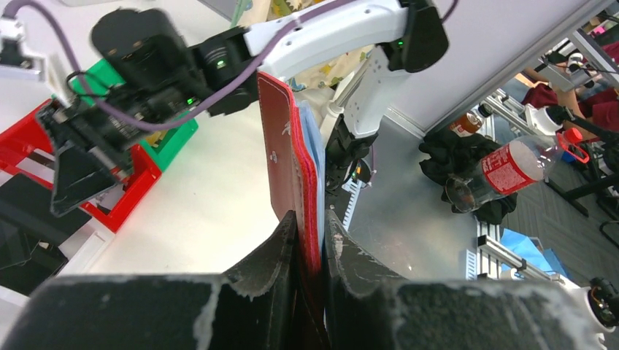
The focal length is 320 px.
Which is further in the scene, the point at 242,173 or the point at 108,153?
the point at 242,173

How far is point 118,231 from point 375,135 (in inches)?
18.69

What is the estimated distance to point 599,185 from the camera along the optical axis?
10.742 feet

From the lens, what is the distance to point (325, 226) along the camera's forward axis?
115mm

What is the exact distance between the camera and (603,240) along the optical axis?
315.8cm

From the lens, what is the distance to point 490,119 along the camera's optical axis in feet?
4.051

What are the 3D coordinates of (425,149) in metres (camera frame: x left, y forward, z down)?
(-0.318, 0.907, -0.076)

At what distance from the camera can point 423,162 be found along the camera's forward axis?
887 mm

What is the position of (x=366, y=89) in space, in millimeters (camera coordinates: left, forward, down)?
(-86, 523, -144)

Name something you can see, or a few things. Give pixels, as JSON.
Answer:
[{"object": "holder", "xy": [285, 142]}]

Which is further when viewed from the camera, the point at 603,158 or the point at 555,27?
the point at 603,158

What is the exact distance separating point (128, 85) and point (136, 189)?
0.741 feet

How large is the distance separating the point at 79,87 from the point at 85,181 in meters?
0.101

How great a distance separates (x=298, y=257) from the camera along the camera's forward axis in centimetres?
10.5

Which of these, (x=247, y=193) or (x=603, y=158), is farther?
(x=603, y=158)

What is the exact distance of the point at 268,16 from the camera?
487 mm

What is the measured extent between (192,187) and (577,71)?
104.3 cm

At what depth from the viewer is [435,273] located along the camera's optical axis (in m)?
0.733
